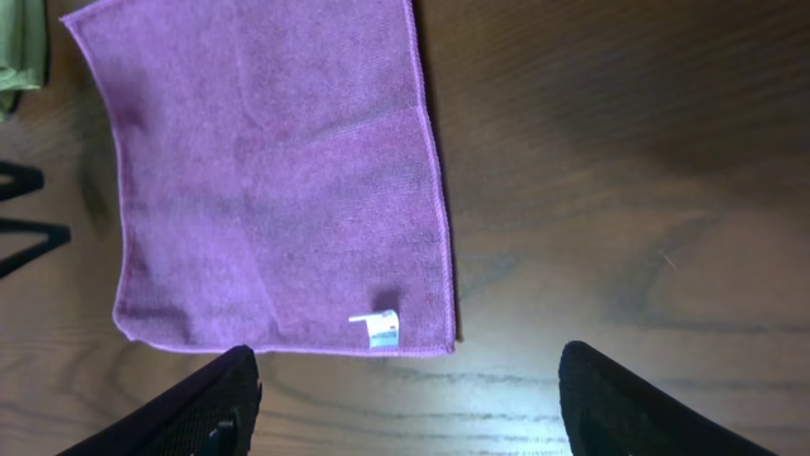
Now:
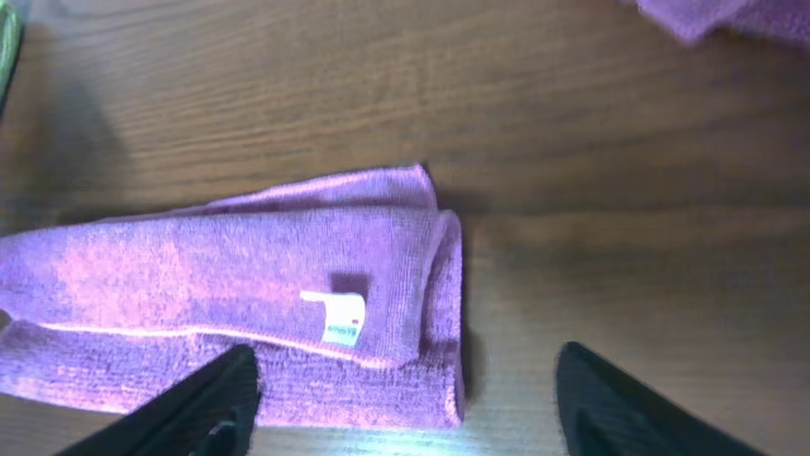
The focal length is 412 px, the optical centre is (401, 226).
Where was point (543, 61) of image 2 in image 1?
out of view
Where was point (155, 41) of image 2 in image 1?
out of view
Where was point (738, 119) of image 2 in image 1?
out of view
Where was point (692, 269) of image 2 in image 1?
out of view
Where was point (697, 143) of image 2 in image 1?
out of view
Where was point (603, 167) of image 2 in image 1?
out of view
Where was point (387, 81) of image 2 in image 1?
out of view
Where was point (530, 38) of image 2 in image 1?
out of view
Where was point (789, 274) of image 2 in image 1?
out of view
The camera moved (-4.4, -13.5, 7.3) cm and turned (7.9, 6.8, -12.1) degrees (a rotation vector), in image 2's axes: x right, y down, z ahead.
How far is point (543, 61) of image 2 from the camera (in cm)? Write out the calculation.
In image 1: out of view, so can't triangulate
Estimated depth ~ 19.0 cm
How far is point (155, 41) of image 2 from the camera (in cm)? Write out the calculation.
In image 1: out of view, so can't triangulate
Estimated depth ~ 29.5 cm
